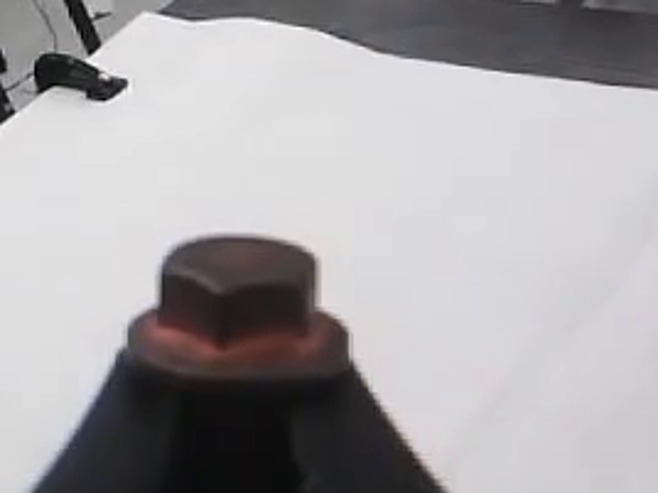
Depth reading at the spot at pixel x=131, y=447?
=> roughly 9.6 cm
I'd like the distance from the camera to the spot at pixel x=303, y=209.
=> roughly 57.9 cm
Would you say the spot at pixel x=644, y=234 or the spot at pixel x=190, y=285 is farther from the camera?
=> the spot at pixel x=644, y=234
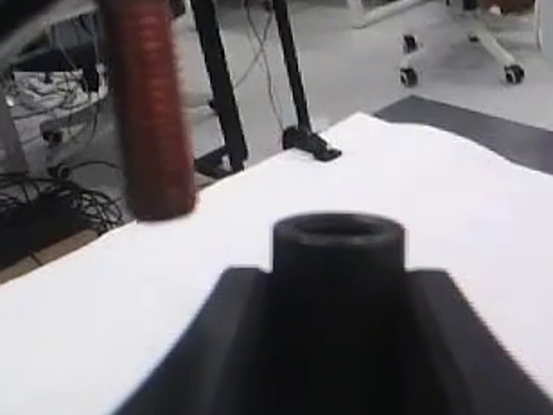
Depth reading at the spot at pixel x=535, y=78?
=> roughly 284.1 cm
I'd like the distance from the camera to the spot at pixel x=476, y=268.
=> roughly 61.2 cm
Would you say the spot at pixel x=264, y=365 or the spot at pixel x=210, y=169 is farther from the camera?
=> the spot at pixel x=210, y=169
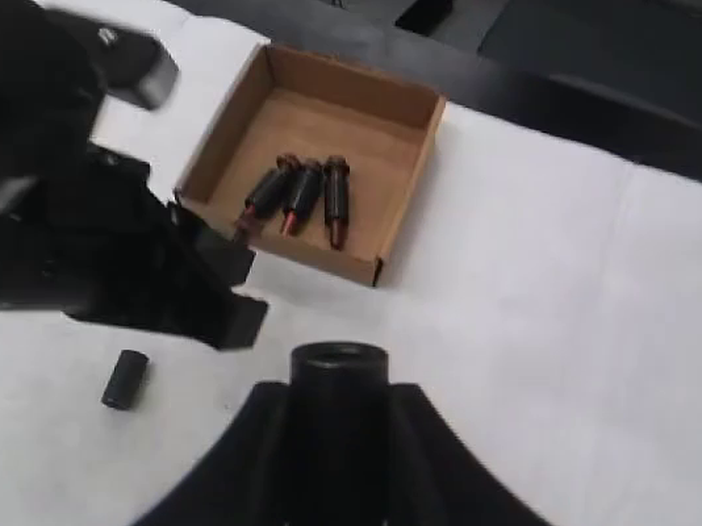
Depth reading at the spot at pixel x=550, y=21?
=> roughly 103.9 cm
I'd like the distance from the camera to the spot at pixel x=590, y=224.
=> roughly 49.1 cm
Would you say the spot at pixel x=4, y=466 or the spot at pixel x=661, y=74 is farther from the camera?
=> the spot at pixel x=661, y=74
